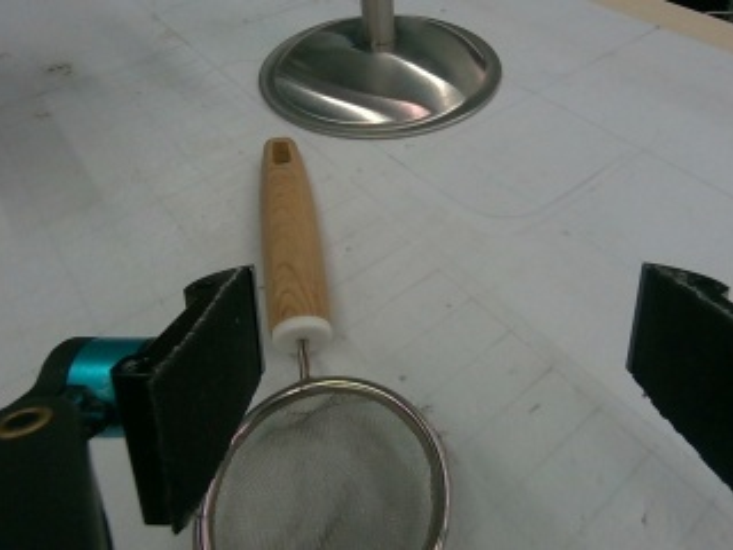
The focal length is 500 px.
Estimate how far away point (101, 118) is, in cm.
28.4
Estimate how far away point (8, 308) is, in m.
0.20
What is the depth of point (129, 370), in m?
0.06
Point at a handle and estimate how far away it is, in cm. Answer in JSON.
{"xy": [298, 303], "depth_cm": 17.1}
